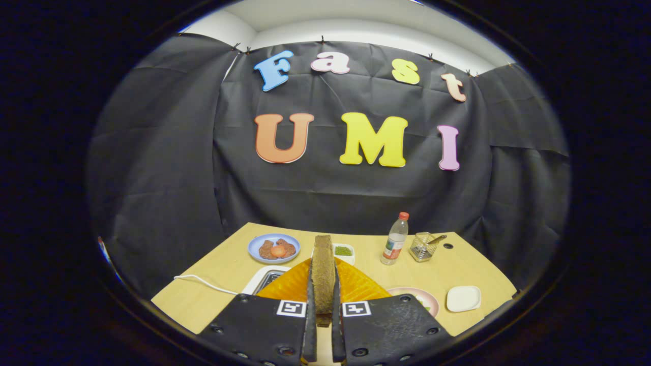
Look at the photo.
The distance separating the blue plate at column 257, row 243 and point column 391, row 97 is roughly 106.3 centimeters.
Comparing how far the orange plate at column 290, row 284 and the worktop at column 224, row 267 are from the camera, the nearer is the orange plate.
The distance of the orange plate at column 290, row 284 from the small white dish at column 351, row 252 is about 54.4 centimeters.
